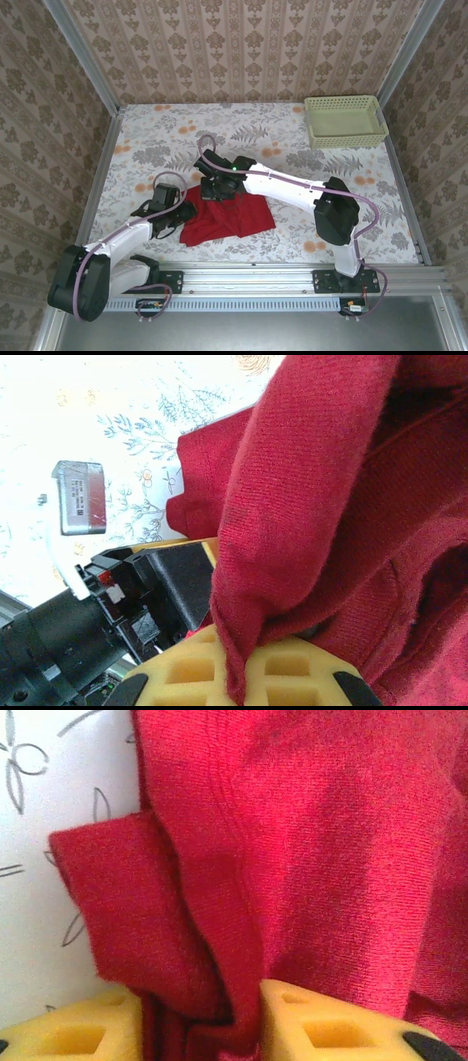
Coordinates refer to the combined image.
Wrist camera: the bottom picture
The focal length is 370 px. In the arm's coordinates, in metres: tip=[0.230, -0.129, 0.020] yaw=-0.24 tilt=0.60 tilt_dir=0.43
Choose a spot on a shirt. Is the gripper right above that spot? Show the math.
Shirt: at (317, 822)
Spot straight below the gripper: (204, 996)
Error right in the image ≈ 0.036 m
Error up in the image ≈ 0.044 m
Image right, in the arm's axes = (cos(yaw), sin(yaw)) = (cos(-0.24), sin(-0.24)) = (0.971, -0.238)
Image up, in the arm's axes = (-sin(yaw), cos(yaw)) = (0.238, 0.971)
Move = error right × image right + error up × image up = 0.036 × (0.971, -0.238) + 0.044 × (0.238, 0.971) = (0.045, 0.034) m
Goal = tip + move = (0.230, -0.129) + (0.045, 0.034) = (0.275, -0.095) m
Length of the move = √(0.045² + 0.034²) = 0.056 m
Lined up (within 0.02 m)? 0.056 ≥ 0.02, so no
